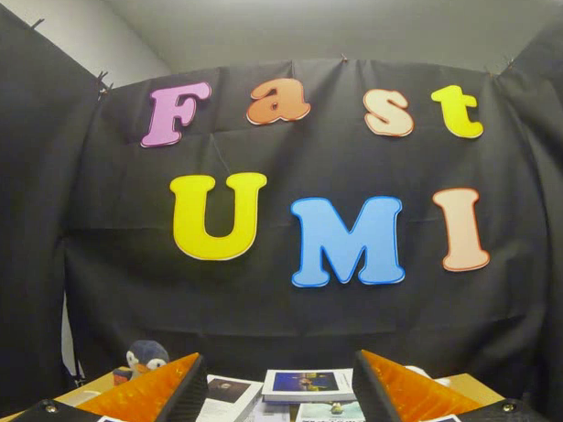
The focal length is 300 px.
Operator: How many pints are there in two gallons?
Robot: There are 16 pints in two gallons.
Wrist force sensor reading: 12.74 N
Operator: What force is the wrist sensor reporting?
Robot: The wrist sensor is reporting 12.74 N.
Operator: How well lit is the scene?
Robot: Fairly bright and clear.
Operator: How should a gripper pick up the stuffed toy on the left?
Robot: Close gently around its body, since it looks soft and will squash under a firm grip.
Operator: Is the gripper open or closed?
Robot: Open, with its fingers apart.
Operator: How far apart, point to point, are the plush penguin located at <141, 358> and the spot at pixel <322, 113>?
Robot: 106.5 cm
